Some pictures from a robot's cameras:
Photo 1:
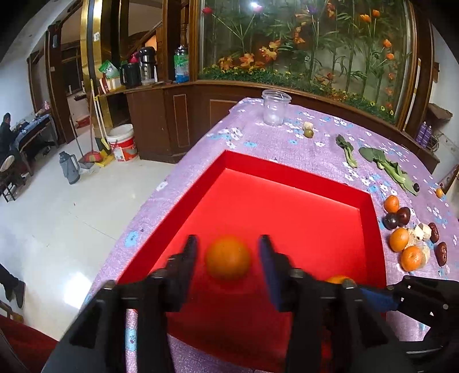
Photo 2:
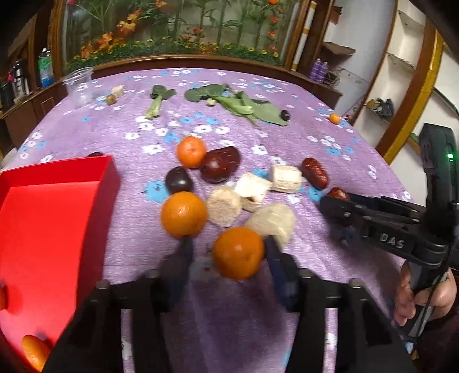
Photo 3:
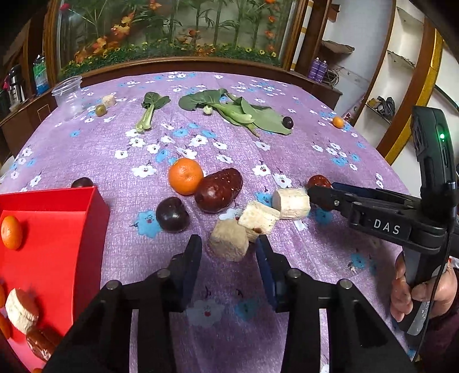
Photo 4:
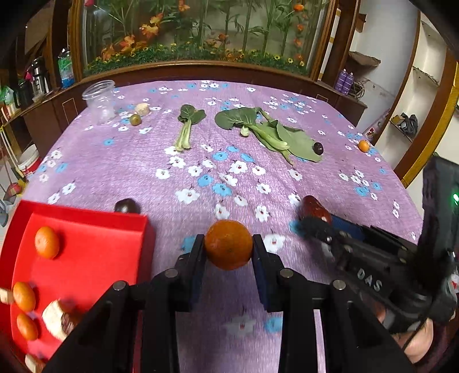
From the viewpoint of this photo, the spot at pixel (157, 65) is 83.9 cm away.
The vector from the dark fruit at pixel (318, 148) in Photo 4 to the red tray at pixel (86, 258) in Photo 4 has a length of 39.7 cm.
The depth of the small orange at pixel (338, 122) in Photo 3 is 37.2 cm.
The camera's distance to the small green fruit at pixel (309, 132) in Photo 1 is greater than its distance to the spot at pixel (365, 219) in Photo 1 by 19.5 cm.
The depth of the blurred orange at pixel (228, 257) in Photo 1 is 13.5 cm.
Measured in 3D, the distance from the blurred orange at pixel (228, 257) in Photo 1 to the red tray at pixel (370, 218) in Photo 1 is 19.8 cm.
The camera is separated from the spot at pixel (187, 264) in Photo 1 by 9.2 cm.
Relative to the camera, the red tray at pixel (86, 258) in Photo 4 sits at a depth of 13.1 cm.
